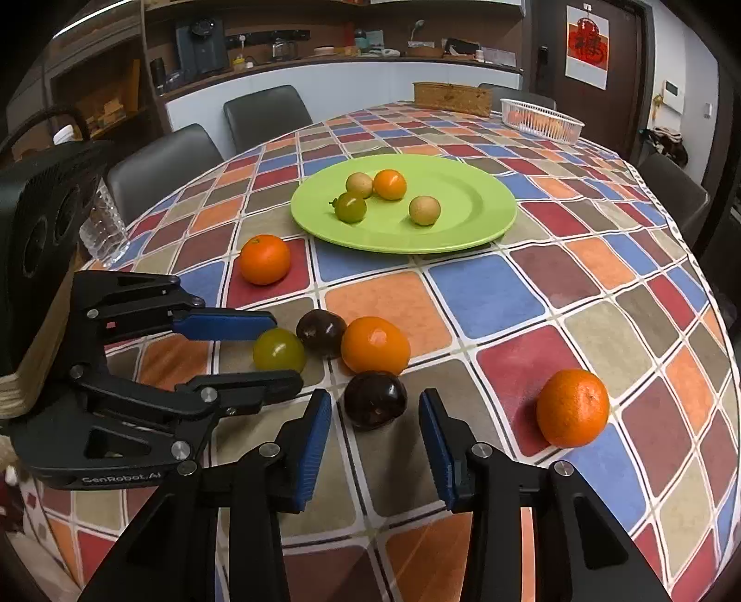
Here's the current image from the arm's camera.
Which one's further back, the green plate or the dark purple fruit near column 374, row 396?
the green plate
Which object, the green fruit near column 276, row 350 or the wicker box near column 461, row 99, has more distance to the camera?
the wicker box
Can the hand, opened 4.8 centimeters, get around the dark purple fruit near column 374, row 396?
yes
